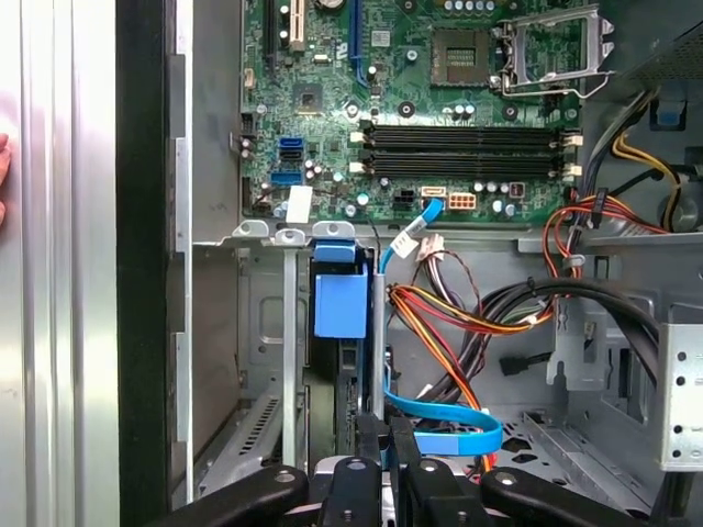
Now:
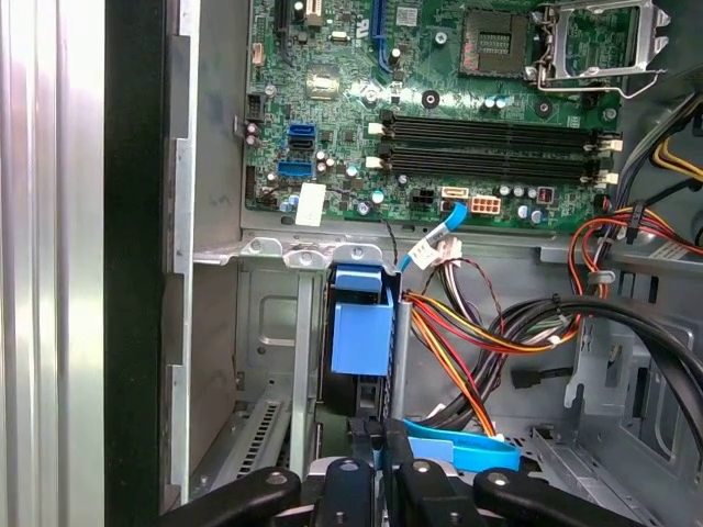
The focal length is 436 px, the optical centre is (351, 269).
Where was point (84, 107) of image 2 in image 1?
[95, 134]
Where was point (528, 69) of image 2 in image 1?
[493, 78]
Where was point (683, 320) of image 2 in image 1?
[646, 290]
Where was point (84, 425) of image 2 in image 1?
[98, 429]
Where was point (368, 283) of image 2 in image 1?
[343, 254]
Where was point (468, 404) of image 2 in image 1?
[454, 383]
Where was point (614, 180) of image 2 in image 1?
[578, 172]
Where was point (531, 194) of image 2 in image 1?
[503, 190]
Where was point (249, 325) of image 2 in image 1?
[250, 325]
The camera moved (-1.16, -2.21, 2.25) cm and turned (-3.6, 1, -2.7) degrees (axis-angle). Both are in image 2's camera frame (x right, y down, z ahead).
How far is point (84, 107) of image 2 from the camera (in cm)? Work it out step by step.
Same point in image 1: (95, 134)
Lens distortion: small
Corrected for the turn = (95, 134) rotated by (3.6, -1, 2.7) degrees = (86, 89)
Shift in y = 89 - 107 = -18 px
Pixels from centre = 89 - 269 = -180 px
Depth = (focal length · move down - pixels from centre · move ahead) / shift = (436 · (-2.21) - (-180) · 2.25) / (-18) = (-963.56 - (-405)) / (-18) = -558.56 / (-18) = 31.0 cm
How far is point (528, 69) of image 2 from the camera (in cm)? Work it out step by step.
Same point in image 1: (493, 78)
Lens distortion: small
Corrected for the turn = (493, 78) rotated by (3.6, -1, 2.7) degrees = (498, 53)
Shift in x = 498 - 528 = -30 px
Pixels from centre = 498 - 351 = 147 px
Depth = (focal length · move right - pixels from centre · move ahead) / shift = (436 · (-1.16) - 147 · 2.25) / (-30) = (-505.76 - 330.75) / (-30) = -836.51 / (-30) = 27.9 cm
